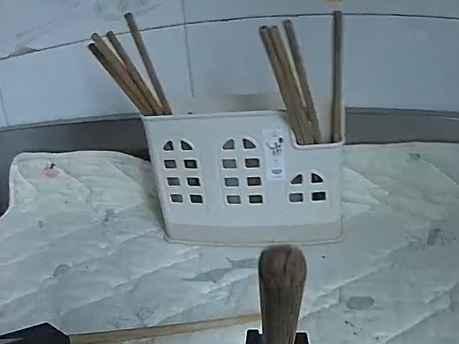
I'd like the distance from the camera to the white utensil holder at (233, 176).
43 centimetres
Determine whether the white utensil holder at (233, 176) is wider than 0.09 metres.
Yes
